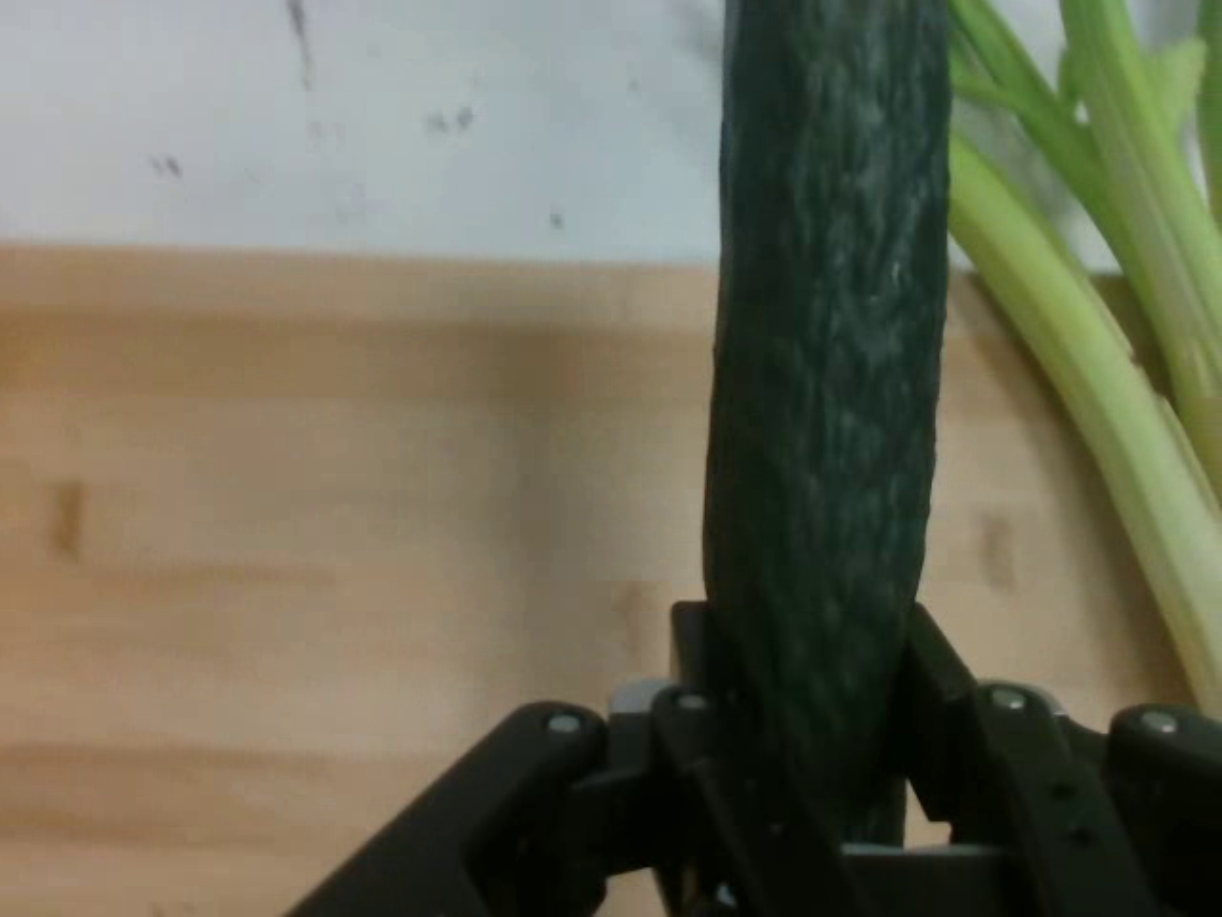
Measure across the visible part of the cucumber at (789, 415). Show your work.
True size: about 2.9 cm
Edge pixels: (710, 412), (934, 421)
Size in pixels = sqrt((934 - 710)^2 + (421 - 412)^2) = 224 px
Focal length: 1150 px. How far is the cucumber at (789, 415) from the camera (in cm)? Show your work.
Distance from the camera = focal length * true size / size in pixels = 1150 * 2.9 / 224 = 14.9 cm
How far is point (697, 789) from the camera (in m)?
0.11
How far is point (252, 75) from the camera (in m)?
0.36
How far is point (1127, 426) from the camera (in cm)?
29.2
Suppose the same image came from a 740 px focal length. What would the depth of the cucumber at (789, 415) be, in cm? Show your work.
Distance from the camera = focal length * true size / size in pixels = 740 * 2.9 / 224 = 9.6 cm
